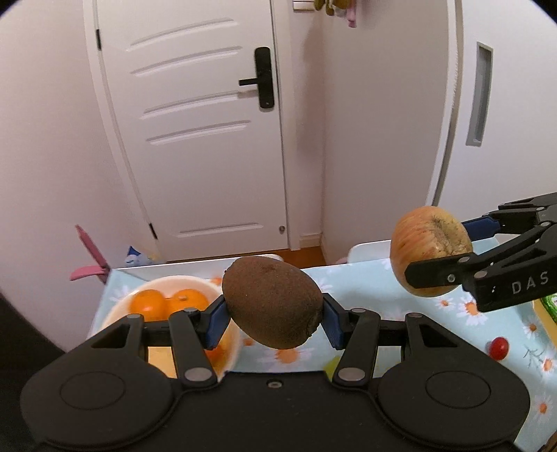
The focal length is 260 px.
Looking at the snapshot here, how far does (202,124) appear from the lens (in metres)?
1.033

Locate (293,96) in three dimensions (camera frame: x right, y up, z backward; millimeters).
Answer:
(74, 618, -981)

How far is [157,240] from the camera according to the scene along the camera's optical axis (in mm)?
1411

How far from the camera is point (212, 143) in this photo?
1.095 metres

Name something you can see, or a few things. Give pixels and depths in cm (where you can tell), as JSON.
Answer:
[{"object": "white door", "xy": [205, 132], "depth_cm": 105.7}, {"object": "white bowl", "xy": [115, 309], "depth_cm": 31.3}, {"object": "brown kiwi", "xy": [272, 302], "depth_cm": 12.8}, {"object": "small red fruit", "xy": [499, 347]}, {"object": "flowered tablecloth", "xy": [365, 288], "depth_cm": 36.0}, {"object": "green package", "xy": [548, 304]}]

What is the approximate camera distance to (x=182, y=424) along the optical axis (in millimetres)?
43

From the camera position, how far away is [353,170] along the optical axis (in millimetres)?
812

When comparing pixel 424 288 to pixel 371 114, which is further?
pixel 371 114

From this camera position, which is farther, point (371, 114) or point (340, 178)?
point (340, 178)

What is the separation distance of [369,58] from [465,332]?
24.82 inches

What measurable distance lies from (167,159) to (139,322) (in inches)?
47.29

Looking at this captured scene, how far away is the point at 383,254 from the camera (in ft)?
1.297

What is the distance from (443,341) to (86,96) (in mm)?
1293

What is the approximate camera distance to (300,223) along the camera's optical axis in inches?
56.50

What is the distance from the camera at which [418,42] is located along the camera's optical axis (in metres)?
0.304

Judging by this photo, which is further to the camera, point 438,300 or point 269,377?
point 438,300

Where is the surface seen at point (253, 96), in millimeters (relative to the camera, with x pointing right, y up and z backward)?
(-93, 616, -974)

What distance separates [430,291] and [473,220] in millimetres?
79
